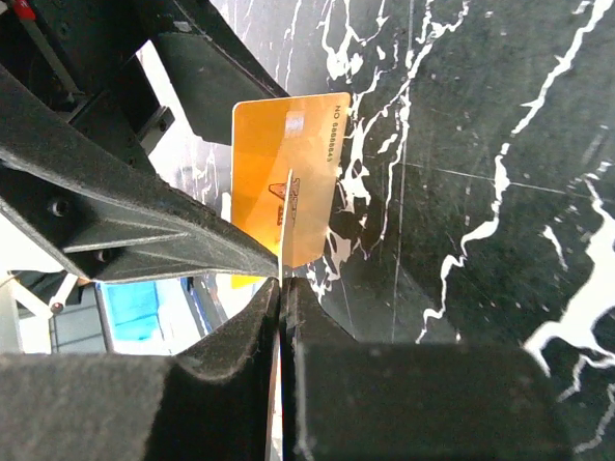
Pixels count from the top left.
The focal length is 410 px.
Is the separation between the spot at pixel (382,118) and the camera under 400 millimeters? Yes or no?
yes
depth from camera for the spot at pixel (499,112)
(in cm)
11.1 centimeters
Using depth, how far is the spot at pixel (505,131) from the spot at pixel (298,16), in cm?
12.4 centimeters
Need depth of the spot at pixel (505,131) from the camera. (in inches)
4.4 inches
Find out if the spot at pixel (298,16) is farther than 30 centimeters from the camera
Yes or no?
no
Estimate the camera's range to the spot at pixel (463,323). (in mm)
136 millimeters
